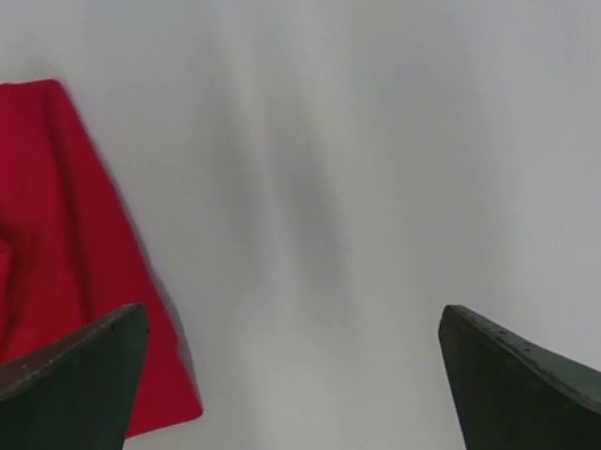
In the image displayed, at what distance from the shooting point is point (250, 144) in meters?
0.286

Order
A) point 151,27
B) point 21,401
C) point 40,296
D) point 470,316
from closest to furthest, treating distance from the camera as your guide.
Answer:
point 21,401 < point 470,316 < point 40,296 < point 151,27

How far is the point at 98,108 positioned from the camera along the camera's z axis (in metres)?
0.290

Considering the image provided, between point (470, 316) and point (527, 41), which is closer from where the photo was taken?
point (470, 316)

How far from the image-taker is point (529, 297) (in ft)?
0.912

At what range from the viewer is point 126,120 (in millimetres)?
289

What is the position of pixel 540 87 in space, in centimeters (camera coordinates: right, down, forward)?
(13.0, -7.4, 28.3)

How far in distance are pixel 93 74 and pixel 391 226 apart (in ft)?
0.609

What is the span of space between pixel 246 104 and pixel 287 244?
8.0 centimetres

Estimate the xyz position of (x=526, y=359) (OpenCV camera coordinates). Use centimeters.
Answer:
(4.4, 2.6, 10.0)

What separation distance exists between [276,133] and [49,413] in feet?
0.703

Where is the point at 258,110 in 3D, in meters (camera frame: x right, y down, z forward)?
(-0.023, -0.062, 0.287)

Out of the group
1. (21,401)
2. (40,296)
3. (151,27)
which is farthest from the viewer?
(151,27)

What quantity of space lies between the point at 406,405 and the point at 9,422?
23.5 centimetres

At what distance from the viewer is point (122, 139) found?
0.947 ft

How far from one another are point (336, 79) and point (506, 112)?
9.4 centimetres

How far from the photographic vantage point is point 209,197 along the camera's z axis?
0.286 meters

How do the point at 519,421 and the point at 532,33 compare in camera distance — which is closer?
the point at 519,421

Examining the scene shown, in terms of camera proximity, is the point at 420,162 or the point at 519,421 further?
the point at 420,162

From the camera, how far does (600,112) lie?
282mm

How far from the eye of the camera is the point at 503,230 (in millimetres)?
280

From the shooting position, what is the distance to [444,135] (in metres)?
0.283

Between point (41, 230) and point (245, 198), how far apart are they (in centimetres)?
10.6
